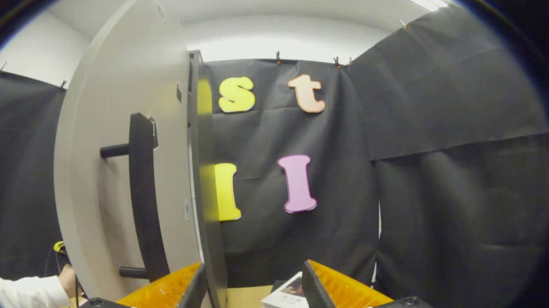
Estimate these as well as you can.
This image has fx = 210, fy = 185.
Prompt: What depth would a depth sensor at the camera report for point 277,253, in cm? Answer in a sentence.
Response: Point 277,253 sits about 84.2cm away.

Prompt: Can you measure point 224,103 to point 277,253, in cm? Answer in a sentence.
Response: My estimate is 89.0cm.

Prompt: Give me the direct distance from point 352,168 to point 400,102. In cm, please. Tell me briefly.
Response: Somewhere around 42.9cm.

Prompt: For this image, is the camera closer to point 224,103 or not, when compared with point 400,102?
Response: No.

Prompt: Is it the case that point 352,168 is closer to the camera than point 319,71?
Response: Yes.

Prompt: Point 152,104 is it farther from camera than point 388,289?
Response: No.

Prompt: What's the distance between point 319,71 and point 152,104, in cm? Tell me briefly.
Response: 108.0cm or so.

